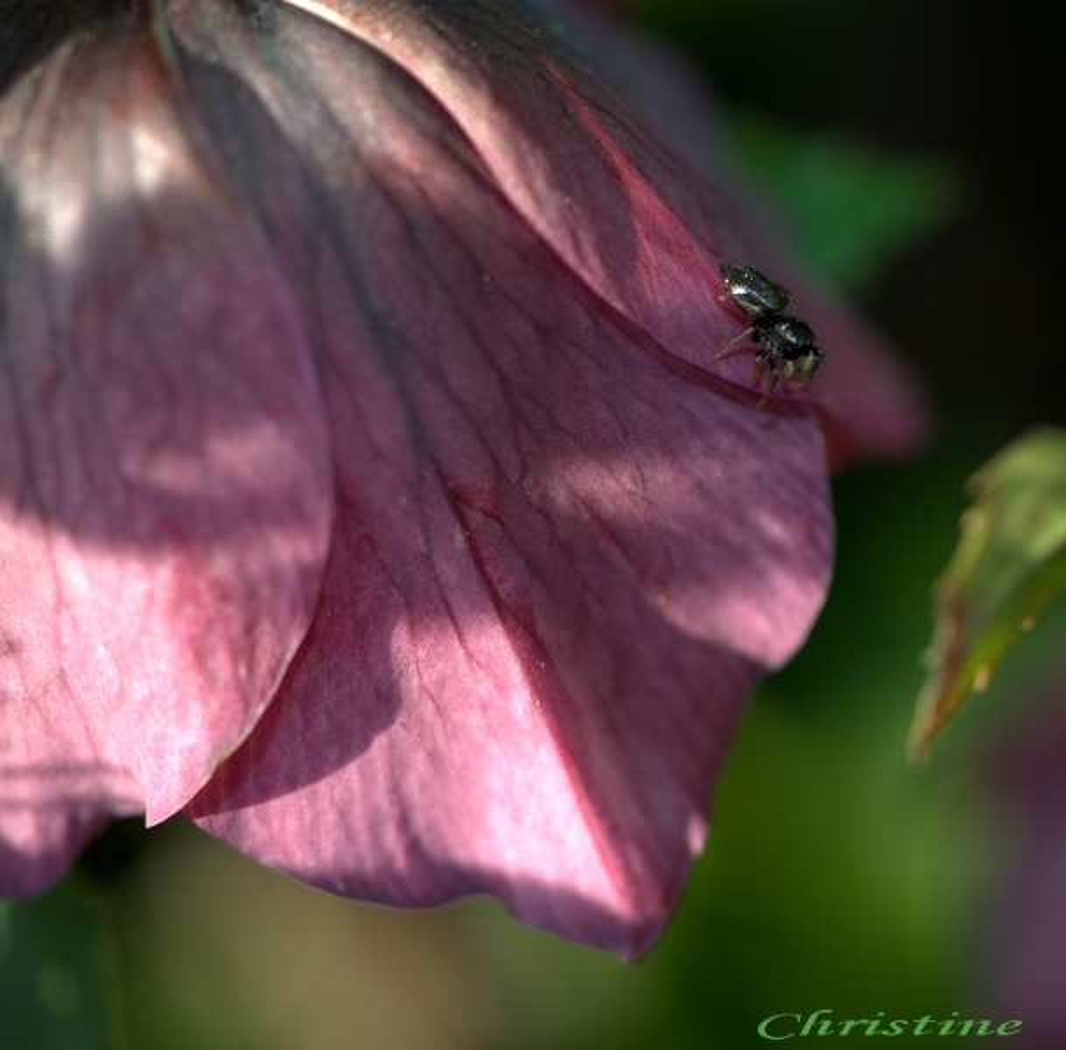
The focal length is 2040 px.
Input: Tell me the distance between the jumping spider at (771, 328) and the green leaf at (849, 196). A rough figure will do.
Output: 41 mm
